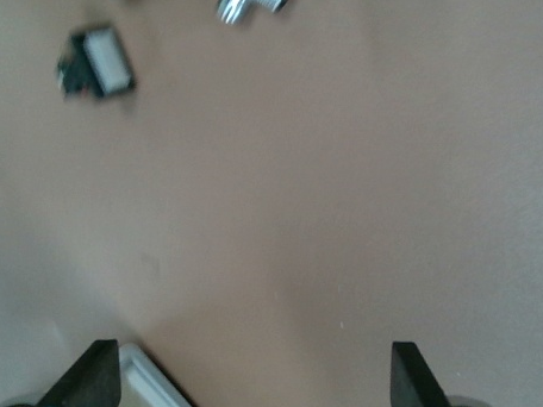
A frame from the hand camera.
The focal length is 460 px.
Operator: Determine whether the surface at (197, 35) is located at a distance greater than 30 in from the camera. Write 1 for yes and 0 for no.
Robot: 0
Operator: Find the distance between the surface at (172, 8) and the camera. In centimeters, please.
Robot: 32 cm.
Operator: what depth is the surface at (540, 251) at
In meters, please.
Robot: 0.29 m.
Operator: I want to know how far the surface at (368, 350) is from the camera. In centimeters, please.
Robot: 38 cm.
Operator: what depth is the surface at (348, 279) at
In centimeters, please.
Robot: 36 cm.
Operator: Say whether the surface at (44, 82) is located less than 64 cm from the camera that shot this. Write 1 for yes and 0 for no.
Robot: 1
